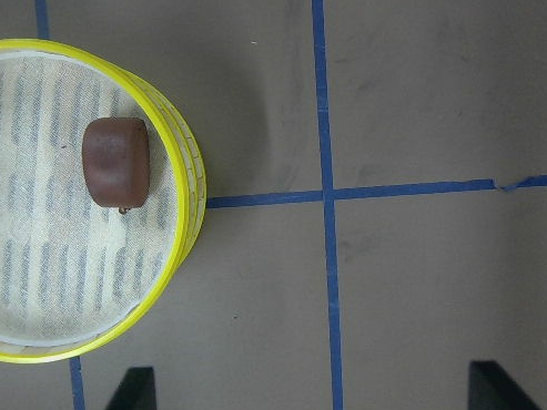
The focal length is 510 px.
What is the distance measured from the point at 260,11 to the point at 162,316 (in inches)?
11.47

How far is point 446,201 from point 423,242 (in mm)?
43

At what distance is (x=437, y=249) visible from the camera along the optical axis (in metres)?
0.48

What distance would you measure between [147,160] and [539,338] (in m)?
0.40

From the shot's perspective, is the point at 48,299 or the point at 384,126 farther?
the point at 384,126

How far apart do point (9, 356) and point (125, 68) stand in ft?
0.82

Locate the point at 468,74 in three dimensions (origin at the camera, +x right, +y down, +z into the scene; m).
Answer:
(0.176, -0.118, 0.457)

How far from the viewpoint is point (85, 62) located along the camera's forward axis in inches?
13.25

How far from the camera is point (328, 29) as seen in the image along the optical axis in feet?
1.47

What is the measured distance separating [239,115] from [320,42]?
0.10 m

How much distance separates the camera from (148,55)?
17.67 inches

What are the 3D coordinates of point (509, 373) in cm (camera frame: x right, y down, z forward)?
(22.6, 16.2, 49.7)

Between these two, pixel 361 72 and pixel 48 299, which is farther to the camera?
pixel 361 72

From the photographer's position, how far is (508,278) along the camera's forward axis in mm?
484

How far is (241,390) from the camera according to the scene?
0.49m

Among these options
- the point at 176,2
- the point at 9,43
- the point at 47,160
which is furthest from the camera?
the point at 176,2

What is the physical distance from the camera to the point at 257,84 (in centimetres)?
45.4

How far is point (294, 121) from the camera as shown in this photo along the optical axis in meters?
0.46

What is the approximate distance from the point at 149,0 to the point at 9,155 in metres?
0.18

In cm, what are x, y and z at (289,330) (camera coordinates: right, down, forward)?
(1.5, 11.8, 48.6)

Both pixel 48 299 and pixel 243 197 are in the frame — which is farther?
pixel 243 197

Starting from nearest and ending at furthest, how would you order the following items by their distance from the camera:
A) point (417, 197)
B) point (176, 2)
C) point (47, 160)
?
point (47, 160) → point (176, 2) → point (417, 197)

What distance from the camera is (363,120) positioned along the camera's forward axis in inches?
18.13
